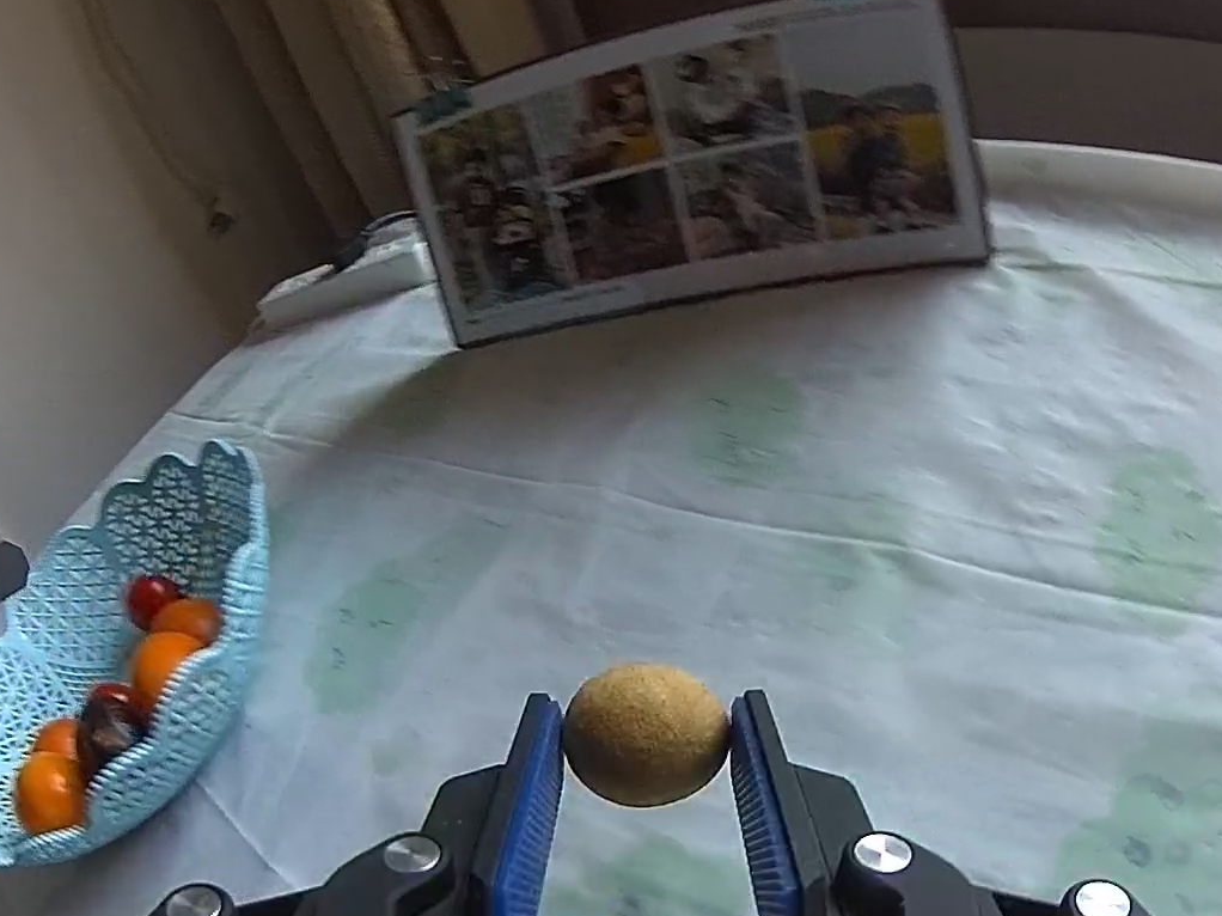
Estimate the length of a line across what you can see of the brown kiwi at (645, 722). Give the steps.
True size ≈ 2.4 cm
Edge pixels: (645, 663), (645, 807)
Apparent size = 807 - 663 = 144 px
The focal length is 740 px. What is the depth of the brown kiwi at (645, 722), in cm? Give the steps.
Distance = focal length · true size / apparent size = 740 · 2.4 / 144 = 12.3 cm
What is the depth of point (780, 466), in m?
0.252
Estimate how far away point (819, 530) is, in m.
0.226
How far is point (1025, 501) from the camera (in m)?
0.207
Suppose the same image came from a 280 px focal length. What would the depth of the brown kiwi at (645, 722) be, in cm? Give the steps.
Distance = focal length · true size / apparent size = 280 · 2.4 / 144 = 4.7 cm
